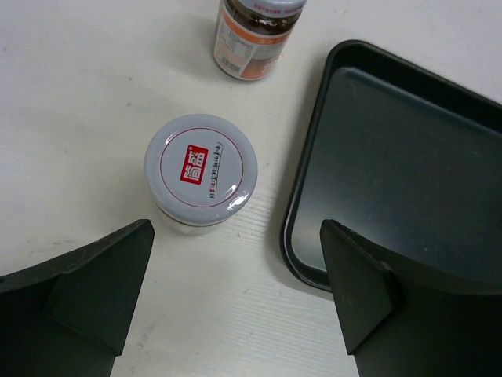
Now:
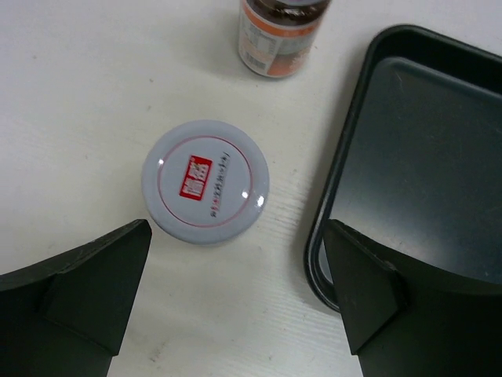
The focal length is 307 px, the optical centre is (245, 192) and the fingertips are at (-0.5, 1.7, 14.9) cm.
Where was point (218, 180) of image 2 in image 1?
[214, 167]
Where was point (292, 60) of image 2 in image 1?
[264, 65]
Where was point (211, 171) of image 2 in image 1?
[207, 159]
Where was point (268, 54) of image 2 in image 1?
[243, 59]
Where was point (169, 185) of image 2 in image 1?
[170, 171]
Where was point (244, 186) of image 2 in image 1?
[237, 172]
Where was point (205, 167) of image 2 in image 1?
[202, 155]
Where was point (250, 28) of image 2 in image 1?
[229, 34]
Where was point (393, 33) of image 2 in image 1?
[347, 46]
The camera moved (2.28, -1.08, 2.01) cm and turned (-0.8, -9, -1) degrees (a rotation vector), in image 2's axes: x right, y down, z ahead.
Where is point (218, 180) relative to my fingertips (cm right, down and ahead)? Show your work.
Match in image 1: (214, 167)
Lens distortion: small
With the camera's turn undone = (214, 167) rotated by (0.8, 9, 1) degrees = (263, 163)
Disparity in x = 263 - 218 = 45 px
Pixels from centre = 263 - 245 = 18 px
Depth = (focal length * move right - pixels from centre * move ahead) / disparity = (307 * 2.28 - 18 * 2.01) / 45 = (699.96 - 36.18) / 45 = 663.78 / 45 = 14.8 cm
Right of the camera = (x - centre x) * depth / focal length = (218 - 245) * 14.8 / 307 = -1.3 cm
Down from the camera = (y - centre y) * depth / focal length = (180 - 192) * 14.8 / 307 = -0.6 cm
Offset = (right, down, depth) - fingertips = (-1.3, -0.6, 14.8) - (-0.5, 1.7, 14.9) = (-0.8, -2.3, -0.1) cm
Between the fingers? no
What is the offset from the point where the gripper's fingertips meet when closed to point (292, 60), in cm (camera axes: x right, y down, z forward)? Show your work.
Match in image 1: (264, 65)
Lens distortion: small
With the camera's turn undone = (264, 65) rotated by (0.8, 9, 1) degrees = (316, 58)
Disparity in x = 316 - 292 = 24 px
Pixels from centre = 316 - 245 = 71 px
Depth = (focal length * move right - pixels from centre * move ahead) / disparity = (307 * 2.28 - 71 * 2.01) / 24 = (699.96 - 142.71) / 24 = 557.25 / 24 = 23.2 cm
Right of the camera = (x - centre x) * depth / focal length = (292 - 245) * 23.2 / 307 = 3.6 cm
Down from the camera = (y - centre y) * depth / focal length = (60 - 192) * 23.2 / 307 = -10.0 cm
Offset = (right, down, depth) - fingertips = (3.6, -10.0, 23.2) - (-0.5, 1.7, 14.9) = (4.1, -11.7, 8.3) cm
Between the fingers? no
